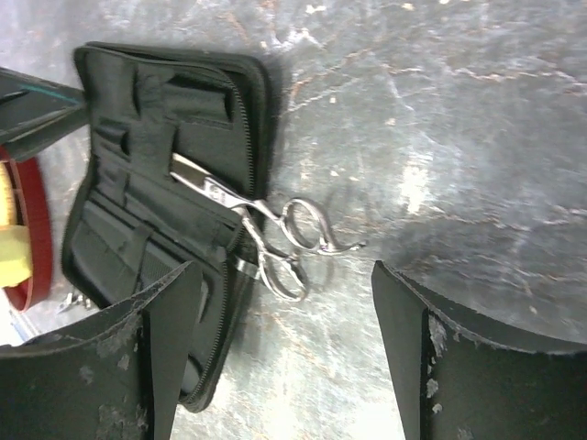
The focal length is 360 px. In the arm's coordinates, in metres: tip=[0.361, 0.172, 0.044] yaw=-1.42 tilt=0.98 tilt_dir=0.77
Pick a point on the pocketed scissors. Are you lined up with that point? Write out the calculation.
Pocketed scissors: at (220, 193)
Spot straight below the gripper: (331, 257)
Error right in the picture ~ -0.064 m
Error up in the picture ~ 0.030 m
Picture right, in the arm's axes = (cos(yaw), sin(yaw)) = (cos(-1.42), sin(-1.42)) = (0.150, -0.989)
Picture up, in the arm's axes = (-sin(yaw), cos(yaw)) = (0.989, 0.150)
Move = error right * picture right + error up * picture up = -0.064 * (0.150, -0.989) + 0.030 * (0.989, 0.150) = (0.020, 0.068) m
New position = tip + move = (0.361, 0.172) + (0.020, 0.068) = (0.381, 0.240) m
Length of the move = sqrt(0.020**2 + 0.068**2) = 0.071 m
Lined up (within 0.02 m)? 0.071 >= 0.02, so no
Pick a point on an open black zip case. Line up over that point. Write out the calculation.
Open black zip case: at (157, 175)
Spot straight below the gripper: (331, 257)
Error right in the picture ~ -0.135 m
Error up in the picture ~ 0.041 m
Picture right, in the arm's axes = (cos(yaw), sin(yaw)) = (cos(-1.42), sin(-1.42)) = (0.150, -0.989)
Picture up, in the arm's axes = (-sin(yaw), cos(yaw)) = (0.989, 0.150)
Move = error right * picture right + error up * picture up = -0.135 * (0.150, -0.989) + 0.041 * (0.989, 0.150) = (0.020, 0.140) m
New position = tip + move = (0.361, 0.172) + (0.020, 0.140) = (0.381, 0.312) m
Length of the move = sqrt(0.020**2 + 0.140**2) = 0.141 m
Lined up before moving (within 0.02 m)? 0.141 >= 0.02, so no
